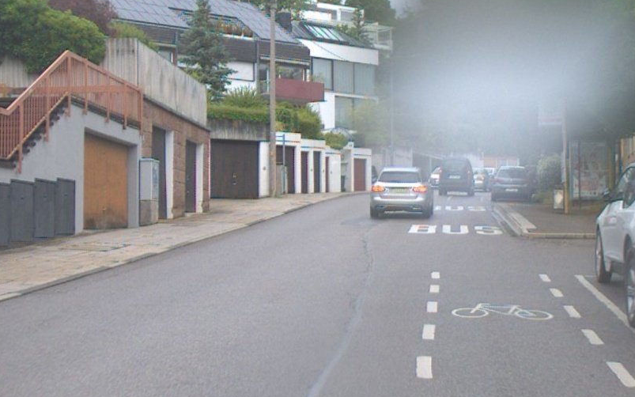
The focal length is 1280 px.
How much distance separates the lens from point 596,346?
35.4 ft

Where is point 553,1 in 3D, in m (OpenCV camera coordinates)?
(7.26, -5.75, 38.88)

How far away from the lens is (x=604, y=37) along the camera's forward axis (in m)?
31.8

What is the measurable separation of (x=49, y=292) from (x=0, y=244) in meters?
6.05

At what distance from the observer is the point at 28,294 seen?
15564 mm

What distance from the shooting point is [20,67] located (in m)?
32.2

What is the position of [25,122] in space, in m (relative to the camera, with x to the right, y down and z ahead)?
(-5.19, -1.30, 22.94)

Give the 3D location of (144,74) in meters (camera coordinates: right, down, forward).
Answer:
(-4.35, -2.97, 32.23)

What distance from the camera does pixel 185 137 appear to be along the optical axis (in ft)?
120

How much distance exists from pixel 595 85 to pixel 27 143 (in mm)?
14780

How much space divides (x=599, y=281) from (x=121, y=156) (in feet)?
52.7

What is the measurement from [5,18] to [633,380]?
25.2 metres

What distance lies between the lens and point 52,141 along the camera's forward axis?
958 inches

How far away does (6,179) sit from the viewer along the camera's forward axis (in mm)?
22270

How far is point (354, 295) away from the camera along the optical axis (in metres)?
14.6

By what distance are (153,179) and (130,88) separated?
230 cm

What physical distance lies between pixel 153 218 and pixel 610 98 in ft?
38.0

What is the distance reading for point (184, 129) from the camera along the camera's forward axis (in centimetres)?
3657
